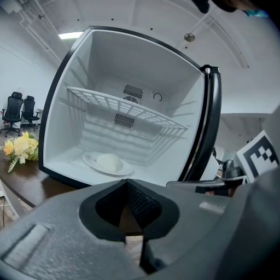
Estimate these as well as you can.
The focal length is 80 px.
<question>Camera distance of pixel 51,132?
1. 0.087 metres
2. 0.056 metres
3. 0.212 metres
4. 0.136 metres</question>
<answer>4</answer>
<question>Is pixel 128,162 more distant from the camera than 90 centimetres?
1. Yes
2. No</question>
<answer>2</answer>
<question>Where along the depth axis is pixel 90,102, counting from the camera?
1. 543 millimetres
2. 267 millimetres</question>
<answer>2</answer>
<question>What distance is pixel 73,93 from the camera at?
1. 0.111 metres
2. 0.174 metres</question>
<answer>2</answer>
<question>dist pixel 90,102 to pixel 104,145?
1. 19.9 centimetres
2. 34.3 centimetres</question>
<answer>1</answer>
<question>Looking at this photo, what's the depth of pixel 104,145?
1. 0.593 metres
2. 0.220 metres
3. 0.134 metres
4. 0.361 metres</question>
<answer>4</answer>
